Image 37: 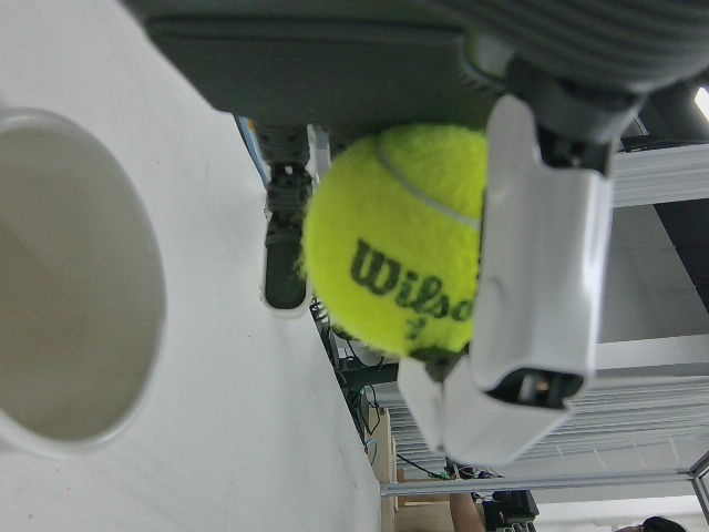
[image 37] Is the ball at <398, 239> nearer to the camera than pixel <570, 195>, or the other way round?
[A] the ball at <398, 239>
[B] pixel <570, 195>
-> B
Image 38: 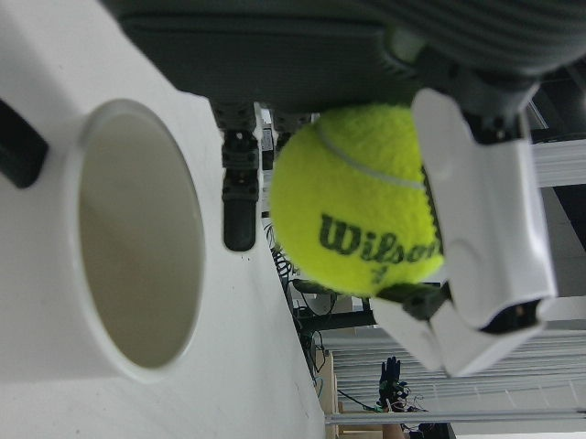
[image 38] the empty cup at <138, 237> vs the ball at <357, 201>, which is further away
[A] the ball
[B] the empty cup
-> B
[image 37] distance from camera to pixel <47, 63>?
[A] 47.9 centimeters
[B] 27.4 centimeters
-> B
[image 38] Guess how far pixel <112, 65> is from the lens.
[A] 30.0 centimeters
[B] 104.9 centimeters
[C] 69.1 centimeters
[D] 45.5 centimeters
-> A
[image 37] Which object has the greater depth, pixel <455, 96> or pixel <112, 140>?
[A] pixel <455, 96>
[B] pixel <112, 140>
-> B
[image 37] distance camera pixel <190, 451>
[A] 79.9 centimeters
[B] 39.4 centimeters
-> B
